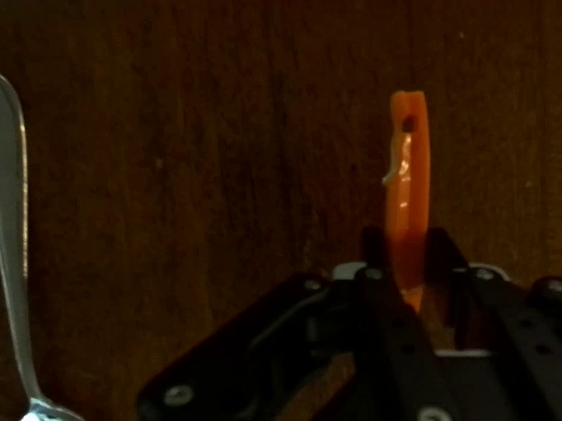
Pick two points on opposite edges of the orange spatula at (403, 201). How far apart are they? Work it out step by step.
Physical span ≈ 1.6 cm
Endpoints: (386, 201), (429, 202)
Apparent span = √((429 - 386)² + (202 - 201)²) = 43 px
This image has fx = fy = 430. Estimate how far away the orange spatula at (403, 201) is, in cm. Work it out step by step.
Distance = focal length × physical span / apparent span = 430 × 1.6 / 43 = 16.0 cm
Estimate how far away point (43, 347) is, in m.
0.176
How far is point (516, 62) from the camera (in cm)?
19.1
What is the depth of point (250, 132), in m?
0.179
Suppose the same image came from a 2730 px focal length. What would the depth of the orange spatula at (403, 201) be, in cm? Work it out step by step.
Distance = focal length × physical span / apparent span = 2730 × 1.6 / 43 = 101.6 cm
